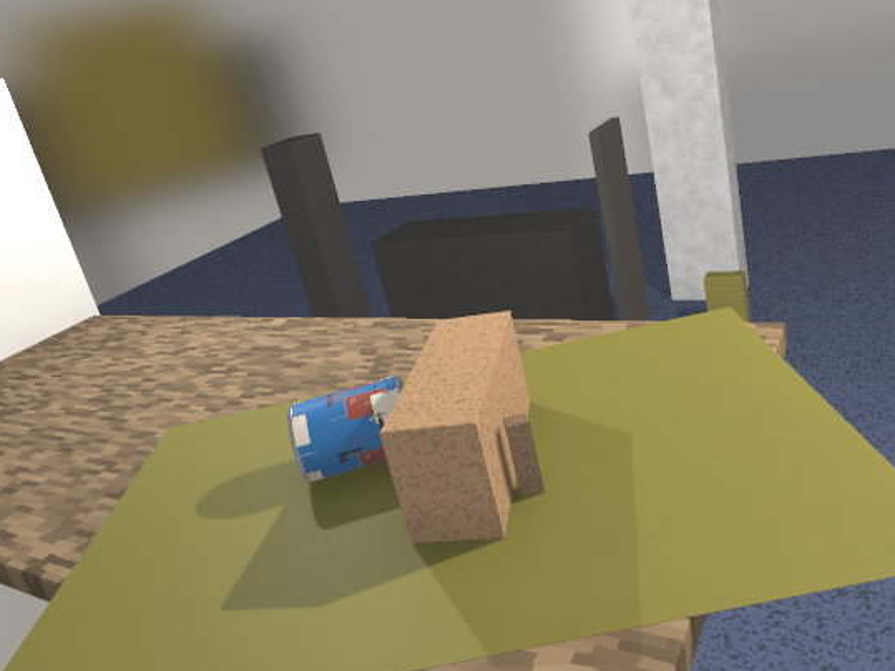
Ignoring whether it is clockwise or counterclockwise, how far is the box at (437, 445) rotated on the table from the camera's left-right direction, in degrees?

78

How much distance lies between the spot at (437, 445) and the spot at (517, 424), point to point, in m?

0.07

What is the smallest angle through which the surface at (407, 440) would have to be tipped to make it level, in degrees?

90

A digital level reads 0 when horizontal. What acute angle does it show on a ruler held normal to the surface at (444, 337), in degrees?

90

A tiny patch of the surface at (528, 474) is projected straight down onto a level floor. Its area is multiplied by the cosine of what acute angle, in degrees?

90

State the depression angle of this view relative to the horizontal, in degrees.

23

